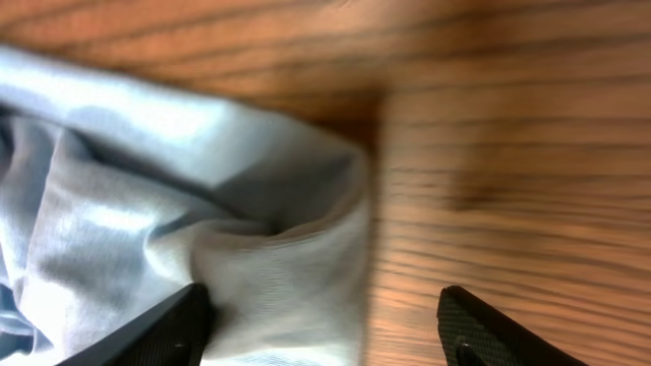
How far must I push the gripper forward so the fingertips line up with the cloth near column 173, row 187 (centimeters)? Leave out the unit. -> 3.6
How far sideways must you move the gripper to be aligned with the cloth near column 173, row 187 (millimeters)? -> left 54
